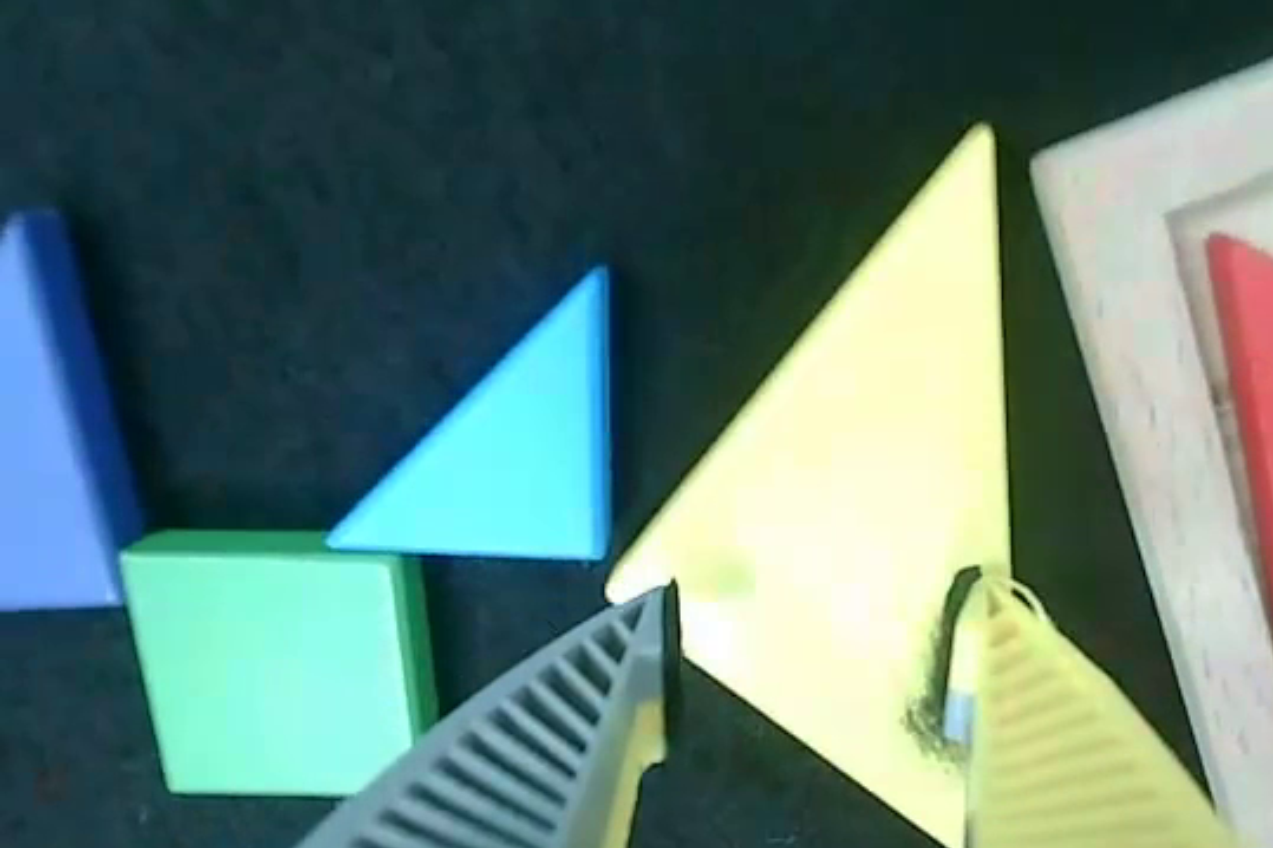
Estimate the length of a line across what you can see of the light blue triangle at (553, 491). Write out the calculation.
Actual span ≈ 2.4 cm
Edge pixels: (460, 399), (609, 547)
Span in pixels = √((609 − 460)² + (547 − 399)²) = 210 px
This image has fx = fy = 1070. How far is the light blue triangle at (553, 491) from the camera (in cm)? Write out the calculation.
Distance from the camera = focal length × actual span ÷ span in pixels = 1070 × 2.4 ÷ 210 = 12.2 cm
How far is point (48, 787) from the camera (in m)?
0.148
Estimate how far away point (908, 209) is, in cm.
11.7
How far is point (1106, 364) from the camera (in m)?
0.115
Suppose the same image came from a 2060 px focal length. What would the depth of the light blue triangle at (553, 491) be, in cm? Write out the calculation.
Distance from the camera = focal length × actual span ÷ span in pixels = 2060 × 2.4 ÷ 210 = 23.5 cm
